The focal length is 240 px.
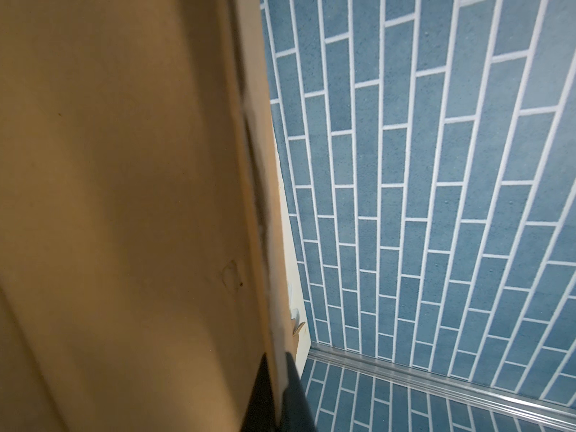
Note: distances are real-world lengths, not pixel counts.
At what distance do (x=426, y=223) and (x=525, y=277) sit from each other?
180mm

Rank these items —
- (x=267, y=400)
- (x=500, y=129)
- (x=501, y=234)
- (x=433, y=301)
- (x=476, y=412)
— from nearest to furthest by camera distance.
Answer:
(x=267, y=400), (x=500, y=129), (x=501, y=234), (x=433, y=301), (x=476, y=412)

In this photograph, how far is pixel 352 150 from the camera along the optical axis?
0.439 metres

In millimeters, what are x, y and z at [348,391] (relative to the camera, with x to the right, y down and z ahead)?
(158, 437, 642)

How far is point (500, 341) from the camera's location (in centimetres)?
51.3

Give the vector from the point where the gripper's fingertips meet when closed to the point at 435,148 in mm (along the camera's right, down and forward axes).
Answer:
(233, -151, 302)

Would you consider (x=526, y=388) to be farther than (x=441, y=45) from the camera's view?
Yes

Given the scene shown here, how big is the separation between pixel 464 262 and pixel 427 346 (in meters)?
0.248

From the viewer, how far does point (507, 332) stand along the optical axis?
0.498m

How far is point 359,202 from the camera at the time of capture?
47.8 centimetres

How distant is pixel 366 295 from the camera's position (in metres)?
0.579

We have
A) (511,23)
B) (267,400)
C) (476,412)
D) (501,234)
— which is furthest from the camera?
(476,412)

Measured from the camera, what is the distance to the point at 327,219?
52.2cm

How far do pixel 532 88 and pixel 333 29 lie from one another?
26.4 cm

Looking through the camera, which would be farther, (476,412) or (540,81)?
(476,412)

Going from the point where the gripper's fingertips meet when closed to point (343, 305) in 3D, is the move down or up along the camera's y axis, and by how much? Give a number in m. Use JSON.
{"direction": "down", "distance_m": 0.159}

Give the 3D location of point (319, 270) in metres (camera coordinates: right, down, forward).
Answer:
(0.075, 0.127, 0.596)

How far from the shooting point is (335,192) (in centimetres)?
48.6

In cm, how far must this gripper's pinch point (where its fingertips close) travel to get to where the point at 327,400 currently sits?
67.7

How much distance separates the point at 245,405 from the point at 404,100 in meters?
0.409

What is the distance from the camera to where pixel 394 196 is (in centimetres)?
45.0

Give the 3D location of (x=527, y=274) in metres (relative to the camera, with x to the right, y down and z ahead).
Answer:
(0.405, 0.093, 0.434)

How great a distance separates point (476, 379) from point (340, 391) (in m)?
0.318

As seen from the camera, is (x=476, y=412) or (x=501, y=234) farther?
(x=476, y=412)

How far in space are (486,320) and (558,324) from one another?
0.100m

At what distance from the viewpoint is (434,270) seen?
489mm

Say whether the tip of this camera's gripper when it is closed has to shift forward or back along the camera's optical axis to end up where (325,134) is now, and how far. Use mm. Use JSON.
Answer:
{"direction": "forward", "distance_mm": 351}
